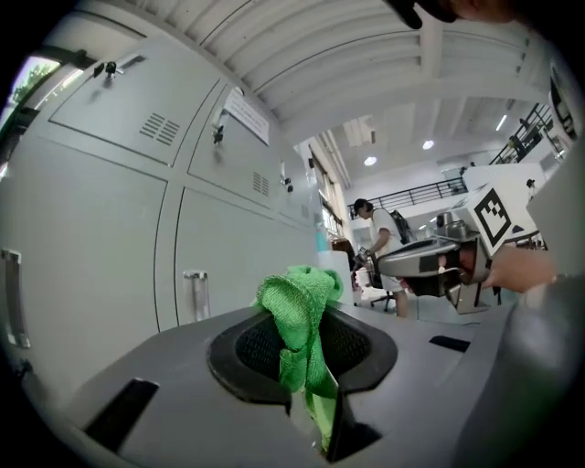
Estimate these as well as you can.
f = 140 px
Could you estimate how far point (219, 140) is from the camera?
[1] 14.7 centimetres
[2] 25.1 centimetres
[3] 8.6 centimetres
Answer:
2
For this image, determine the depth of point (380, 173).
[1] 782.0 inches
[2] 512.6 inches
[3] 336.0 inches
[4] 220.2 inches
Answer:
4
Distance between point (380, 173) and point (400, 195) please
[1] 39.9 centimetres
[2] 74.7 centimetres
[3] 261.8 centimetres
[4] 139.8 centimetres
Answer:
4
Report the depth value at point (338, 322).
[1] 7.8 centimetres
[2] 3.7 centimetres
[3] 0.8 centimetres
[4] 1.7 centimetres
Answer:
1
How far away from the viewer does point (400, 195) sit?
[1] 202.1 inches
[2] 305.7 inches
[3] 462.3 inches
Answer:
1
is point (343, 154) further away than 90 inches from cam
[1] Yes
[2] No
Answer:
1
